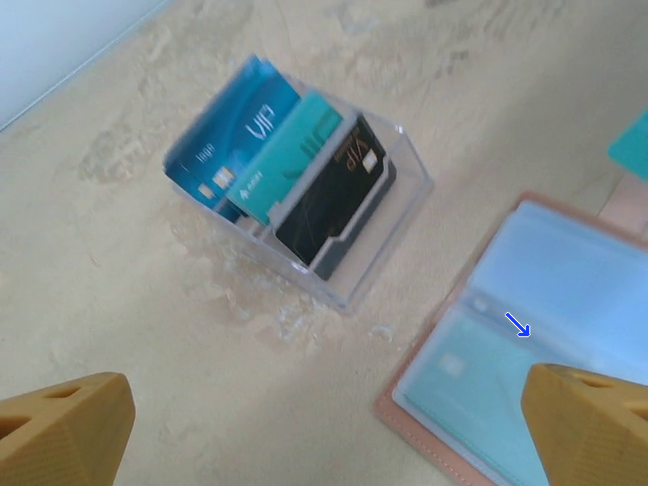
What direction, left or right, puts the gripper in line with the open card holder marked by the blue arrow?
right

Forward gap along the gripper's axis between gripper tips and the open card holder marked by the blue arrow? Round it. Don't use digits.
nine centimetres

